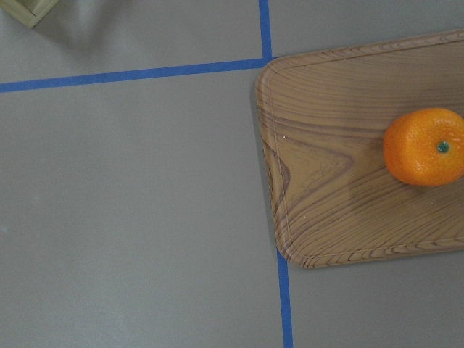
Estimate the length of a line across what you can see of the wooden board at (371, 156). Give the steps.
Real size ≈ 21.4 cm
Edge pixels: (357, 46), (385, 258)
Size in the image = √((385 - 357)² + (258 - 46)²) = 214 px
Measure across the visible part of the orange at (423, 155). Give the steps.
Real size ≈ 6.7 cm
Edge pixels: (423, 109), (423, 185)
Size in the image = 185 - 109 = 76 px
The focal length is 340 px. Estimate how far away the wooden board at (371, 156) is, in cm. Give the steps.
Depth = focal length × real size / size in the image = 340 × 21.4 / 214 = 34.0 cm
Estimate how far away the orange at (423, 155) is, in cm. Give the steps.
Depth = focal length × real size / size in the image = 340 × 6.7 / 76 = 30.0 cm
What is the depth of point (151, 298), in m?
0.36
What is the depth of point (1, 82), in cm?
37.4
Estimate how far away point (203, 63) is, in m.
0.36
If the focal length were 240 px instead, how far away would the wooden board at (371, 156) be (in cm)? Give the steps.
Depth = focal length × real size / size in the image = 240 × 21.4 / 214 = 24.0 cm
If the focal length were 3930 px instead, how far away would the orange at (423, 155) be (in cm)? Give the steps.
Depth = focal length × real size / size in the image = 3930 × 6.7 / 76 = 346.5 cm
